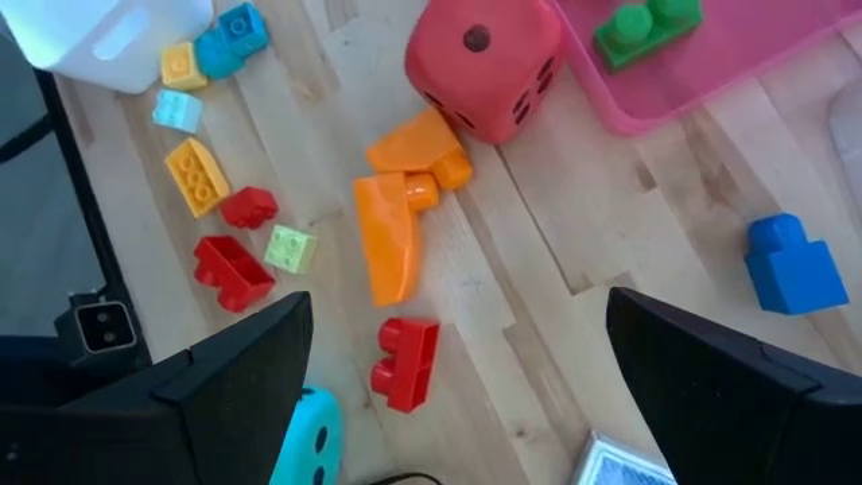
If the robot finishes with the green brick at (291, 244) and moves on to the red die at (482, 59), is its sideways motion in the image to the left or right?

right

Which thirds line could the green brick at (291, 244) reach without crossing the centre of the frame: left or right?

left

If the camera image were flipped horizontally, on which side of the red die at (482, 59) would the blue brick at (795, 275) appear, left or right?

left

With x increasing rightward, is the step dx from the image centre to the pink tray at (752, 31) positive?

yes

